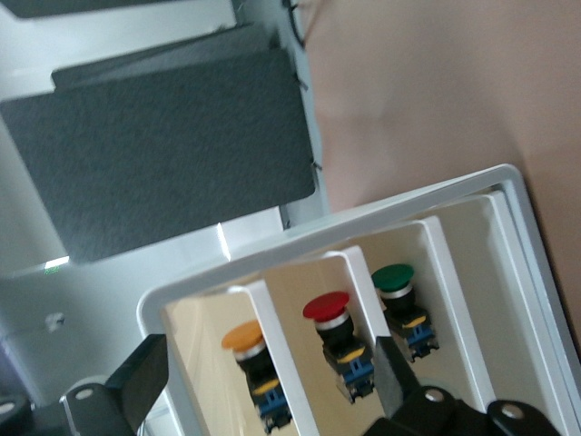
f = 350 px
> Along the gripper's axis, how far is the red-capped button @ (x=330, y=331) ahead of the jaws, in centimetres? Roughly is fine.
10
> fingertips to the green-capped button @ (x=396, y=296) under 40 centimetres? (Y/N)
Y
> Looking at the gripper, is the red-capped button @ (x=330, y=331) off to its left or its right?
right
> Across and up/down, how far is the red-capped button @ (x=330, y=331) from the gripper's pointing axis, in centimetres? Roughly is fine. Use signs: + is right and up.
[4, -3]
